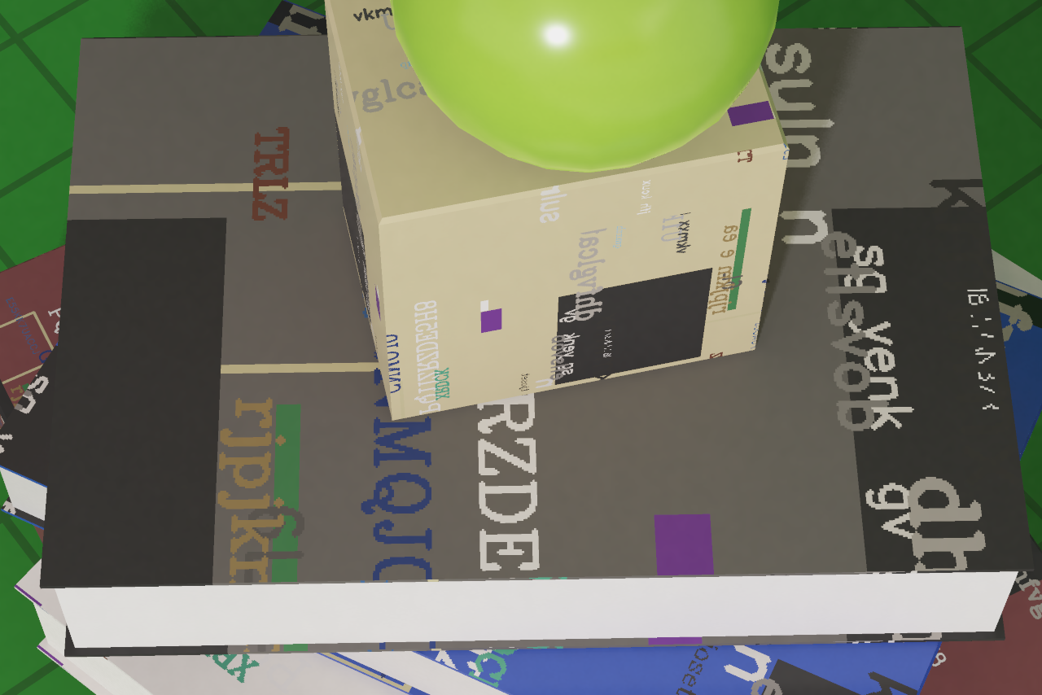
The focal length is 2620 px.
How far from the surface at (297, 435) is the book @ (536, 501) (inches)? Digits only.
1.8

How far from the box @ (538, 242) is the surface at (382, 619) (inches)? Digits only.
3.4

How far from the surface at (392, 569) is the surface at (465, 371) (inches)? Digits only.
1.5

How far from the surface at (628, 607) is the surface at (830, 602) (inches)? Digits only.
1.5

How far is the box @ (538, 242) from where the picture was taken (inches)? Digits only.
17.6

